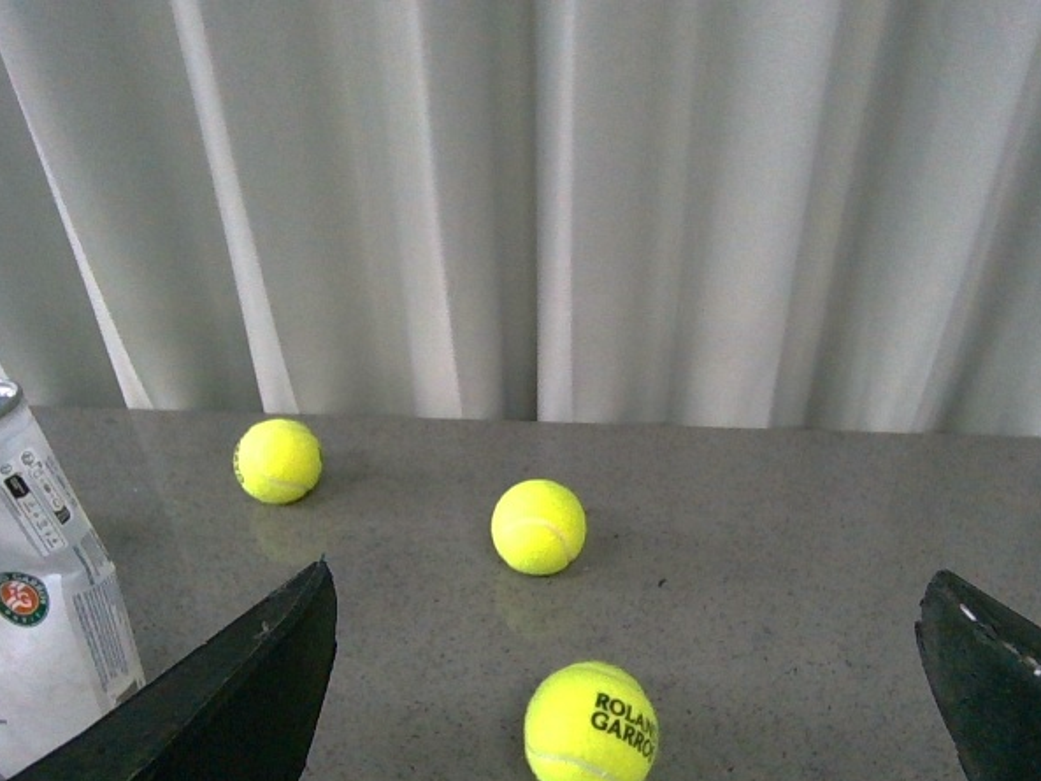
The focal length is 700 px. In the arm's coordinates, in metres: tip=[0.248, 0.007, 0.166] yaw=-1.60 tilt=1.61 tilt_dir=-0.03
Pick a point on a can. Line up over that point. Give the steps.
Can: at (69, 666)
Spot straight below the gripper: below the picture
Offset right in the picture ≈ -0.233 m
Offset up in the picture ≈ 0.149 m
Picture right, in the arm's axes = (cos(yaw), sin(yaw)) = (cos(-1.60), sin(-1.60)) = (-0.029, -1.000)
Picture up, in the arm's axes = (-sin(yaw), cos(yaw)) = (1.000, -0.029)
Move = offset right * picture right + offset up * picture up = -0.233 * (-0.029, -1.000) + 0.149 * (1.000, -0.029) = (0.156, 0.229) m
Goal = tip + move = (0.248, 0.007) + (0.156, 0.229) = (0.404, 0.236) m
Length of the move = sqrt(0.156^2 + 0.229^2) = 0.277 m
Lined up before the move (within 0.02 m)? 0.277 >= 0.02, so no
